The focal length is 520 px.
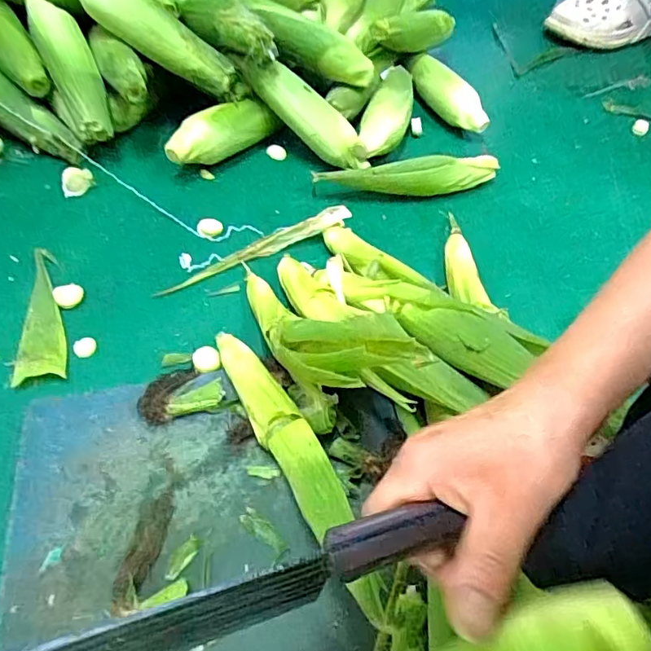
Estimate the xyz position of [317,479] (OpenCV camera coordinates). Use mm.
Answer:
(-6, 113, 382)

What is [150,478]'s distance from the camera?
0.42m

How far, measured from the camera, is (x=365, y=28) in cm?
74.8

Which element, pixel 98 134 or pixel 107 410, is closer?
pixel 107 410

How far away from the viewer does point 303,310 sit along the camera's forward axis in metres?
0.50

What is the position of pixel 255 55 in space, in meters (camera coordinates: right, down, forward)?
(-0.084, -0.325, 0.629)

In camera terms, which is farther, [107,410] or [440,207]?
[440,207]

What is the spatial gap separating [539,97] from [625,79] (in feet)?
0.64

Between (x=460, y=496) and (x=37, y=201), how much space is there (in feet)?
1.98

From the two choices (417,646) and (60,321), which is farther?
(60,321)

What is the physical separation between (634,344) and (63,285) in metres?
0.51

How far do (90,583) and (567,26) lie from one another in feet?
3.67

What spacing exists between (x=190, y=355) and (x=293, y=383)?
119 mm

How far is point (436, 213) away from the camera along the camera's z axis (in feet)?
2.18

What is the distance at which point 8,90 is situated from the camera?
0.66m

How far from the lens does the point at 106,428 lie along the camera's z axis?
0.45 m

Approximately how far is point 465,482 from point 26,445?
14.46 inches

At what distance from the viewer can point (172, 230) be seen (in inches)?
24.10

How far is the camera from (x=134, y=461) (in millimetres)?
429

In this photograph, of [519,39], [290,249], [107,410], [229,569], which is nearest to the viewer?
[229,569]

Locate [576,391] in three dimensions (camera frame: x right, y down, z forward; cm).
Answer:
(11.8, 3.1, 24.1)

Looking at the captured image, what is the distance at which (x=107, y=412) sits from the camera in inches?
17.91

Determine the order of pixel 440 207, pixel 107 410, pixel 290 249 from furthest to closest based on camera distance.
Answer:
1. pixel 440 207
2. pixel 290 249
3. pixel 107 410
